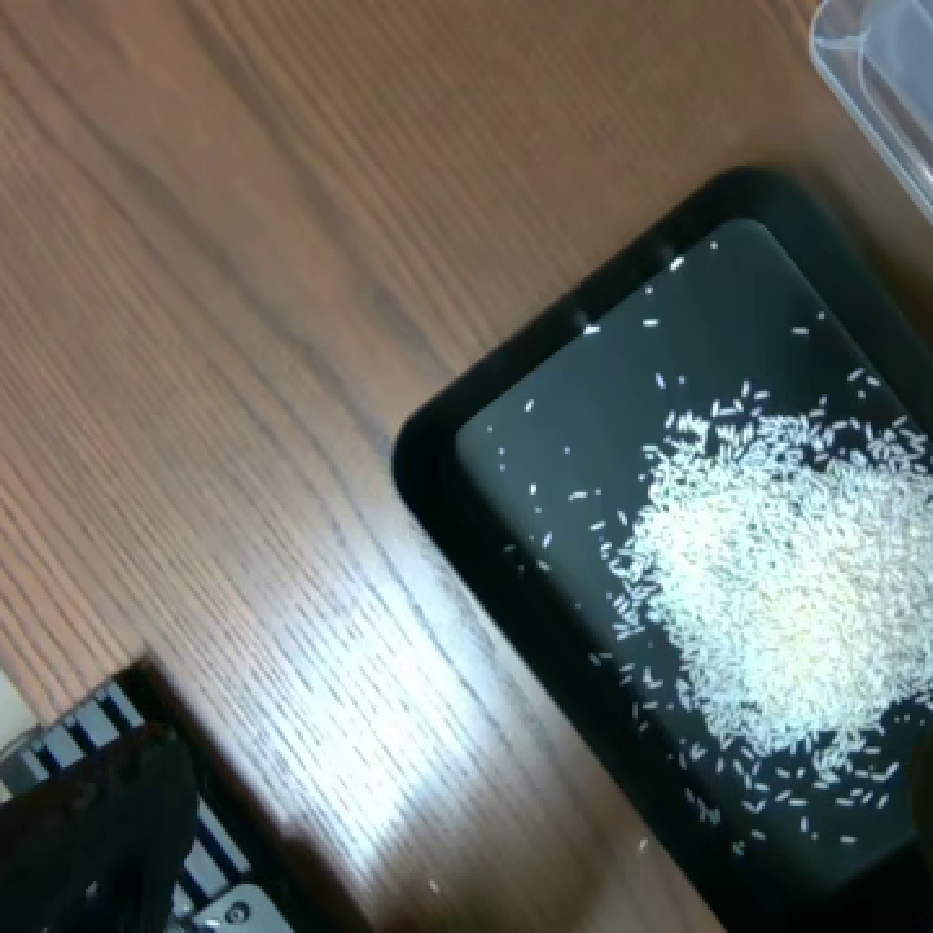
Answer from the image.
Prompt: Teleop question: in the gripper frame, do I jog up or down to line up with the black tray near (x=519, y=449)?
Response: Down.

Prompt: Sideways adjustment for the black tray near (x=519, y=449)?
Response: 11 millimetres to the left.

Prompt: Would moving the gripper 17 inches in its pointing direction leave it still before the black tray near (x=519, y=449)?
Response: no

